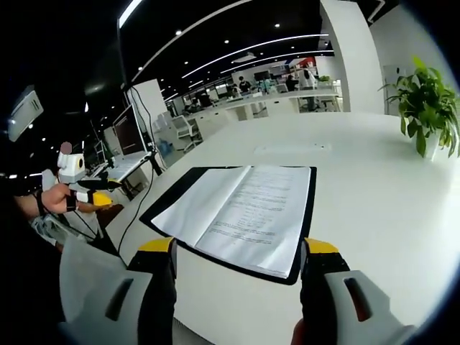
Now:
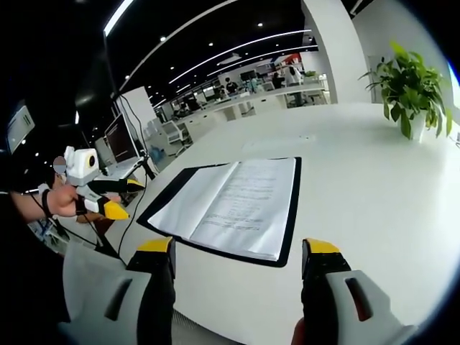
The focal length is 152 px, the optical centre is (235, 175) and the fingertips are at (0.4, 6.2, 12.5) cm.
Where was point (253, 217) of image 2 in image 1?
[264, 229]
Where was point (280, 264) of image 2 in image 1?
[290, 282]
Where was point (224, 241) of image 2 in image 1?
[233, 253]
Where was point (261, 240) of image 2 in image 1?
[273, 256]
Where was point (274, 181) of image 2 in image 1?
[288, 191]
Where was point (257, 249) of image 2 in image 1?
[267, 264]
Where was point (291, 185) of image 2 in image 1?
[305, 197]
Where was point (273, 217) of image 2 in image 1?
[286, 231]
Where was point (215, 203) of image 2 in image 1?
[224, 209]
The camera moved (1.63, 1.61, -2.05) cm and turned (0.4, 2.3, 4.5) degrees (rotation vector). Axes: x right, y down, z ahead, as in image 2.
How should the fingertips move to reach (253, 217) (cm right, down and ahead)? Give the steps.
Match in image 1: (264, 229)
Lens distortion: too large to triangulate
Depth by eye ≈ 28.5 cm
Right of the camera ≈ 3.4 cm
Down from the camera ≈ 8.1 cm
From the fingertips = (right, down, depth) - fingertips = (3.4, 8.1, 28.5) - (0.4, 6.2, 12.5) = (3.0, 1.9, 16.0) cm
Would the fingertips close on that exact spot? no
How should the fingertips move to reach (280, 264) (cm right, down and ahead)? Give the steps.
Match in image 1: (290, 282)
Lens distortion: too large to triangulate
Depth by eye ≈ 19.4 cm
Right of the camera ≈ 6.8 cm
Down from the camera ≈ 13.5 cm
From the fingertips = (right, down, depth) - fingertips = (6.8, 13.5, 19.4) - (0.4, 6.2, 12.5) = (6.4, 7.3, 6.9) cm
Would the fingertips close on that exact spot? no
